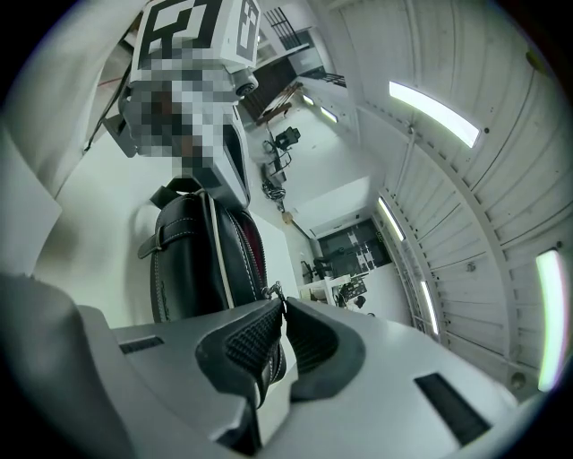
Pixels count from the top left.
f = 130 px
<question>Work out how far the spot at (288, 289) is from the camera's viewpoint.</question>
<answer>0.58 m</answer>
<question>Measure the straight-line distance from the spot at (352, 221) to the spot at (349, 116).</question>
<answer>3.42 m</answer>
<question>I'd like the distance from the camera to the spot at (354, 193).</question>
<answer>3.23 m</answer>
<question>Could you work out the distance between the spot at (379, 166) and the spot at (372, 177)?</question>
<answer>0.32 m</answer>
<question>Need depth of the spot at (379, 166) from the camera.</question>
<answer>2.63 m</answer>
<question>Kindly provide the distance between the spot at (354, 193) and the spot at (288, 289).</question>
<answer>3.45 m</answer>
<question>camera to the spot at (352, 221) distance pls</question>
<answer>4.64 m</answer>
